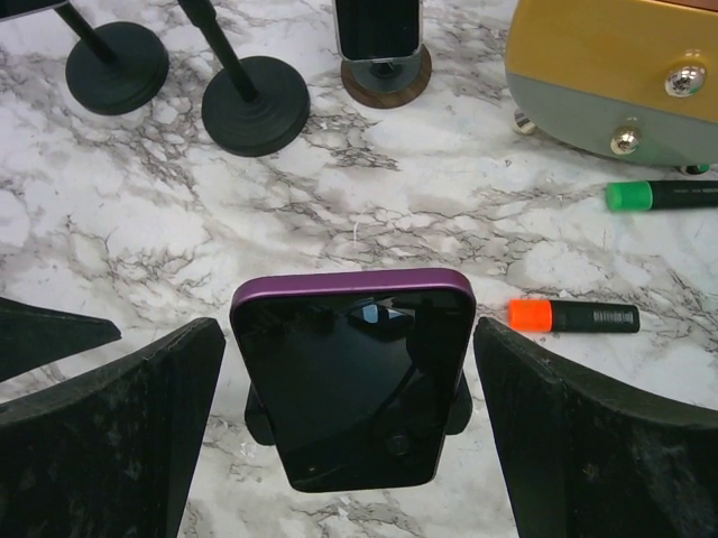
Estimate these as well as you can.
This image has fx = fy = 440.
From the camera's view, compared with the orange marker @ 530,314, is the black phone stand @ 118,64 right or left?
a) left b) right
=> a
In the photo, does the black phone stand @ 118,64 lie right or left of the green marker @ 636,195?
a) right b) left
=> b
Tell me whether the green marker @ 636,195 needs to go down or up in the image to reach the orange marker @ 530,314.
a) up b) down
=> b
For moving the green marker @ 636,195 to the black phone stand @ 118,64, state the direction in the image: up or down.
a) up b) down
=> a
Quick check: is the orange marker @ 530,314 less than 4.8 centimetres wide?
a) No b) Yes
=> b
